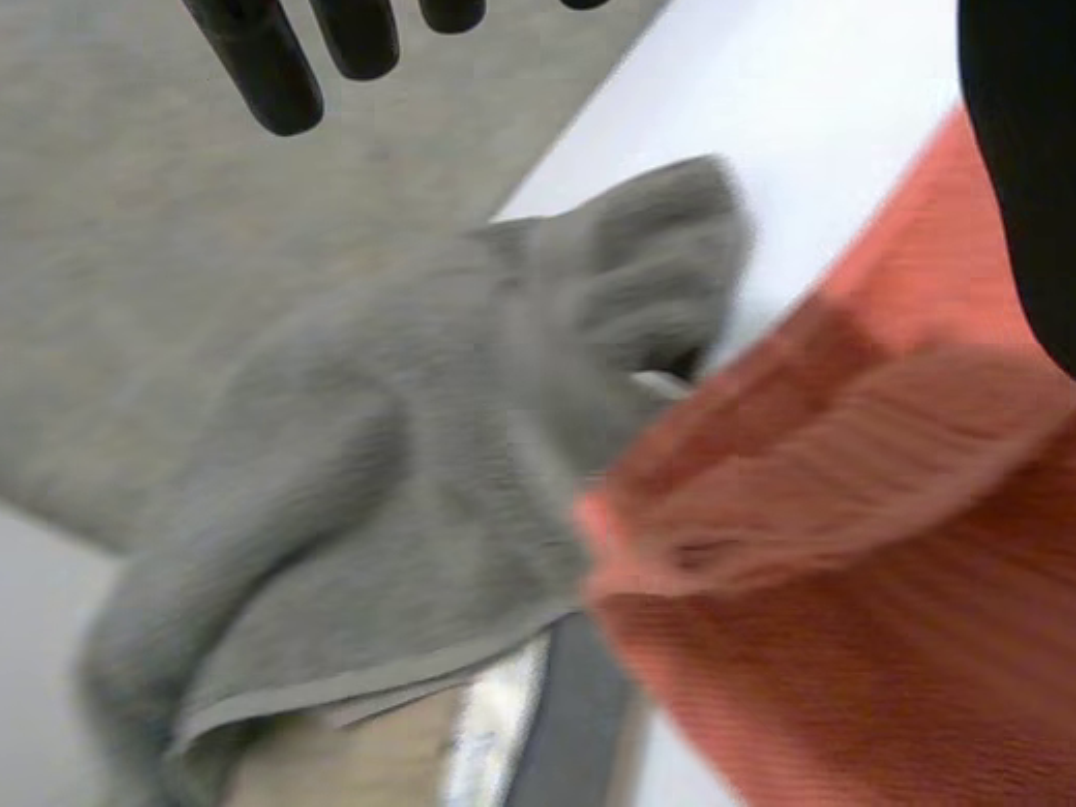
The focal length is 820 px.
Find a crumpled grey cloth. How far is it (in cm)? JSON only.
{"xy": [402, 499], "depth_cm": 29.2}
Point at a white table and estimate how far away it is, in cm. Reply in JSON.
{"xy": [855, 44], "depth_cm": 36.8}
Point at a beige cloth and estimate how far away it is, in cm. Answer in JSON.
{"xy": [327, 776], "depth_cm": 26.6}
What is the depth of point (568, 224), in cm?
32.7
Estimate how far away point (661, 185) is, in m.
0.33
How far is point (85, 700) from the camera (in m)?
0.30
